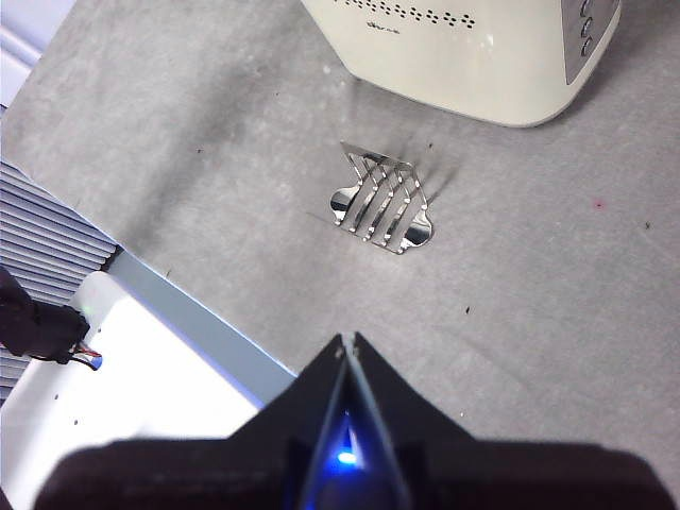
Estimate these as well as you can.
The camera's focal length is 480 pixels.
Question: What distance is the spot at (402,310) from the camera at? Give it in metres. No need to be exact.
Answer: 0.43 metres.

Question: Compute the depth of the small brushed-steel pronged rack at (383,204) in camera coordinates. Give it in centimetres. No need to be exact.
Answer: 47 centimetres.

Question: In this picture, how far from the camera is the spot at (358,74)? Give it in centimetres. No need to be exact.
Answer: 50 centimetres.

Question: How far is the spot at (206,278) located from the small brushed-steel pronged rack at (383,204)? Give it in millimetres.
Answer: 218 millimetres.

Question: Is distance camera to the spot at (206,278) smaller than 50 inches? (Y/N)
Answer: Y.

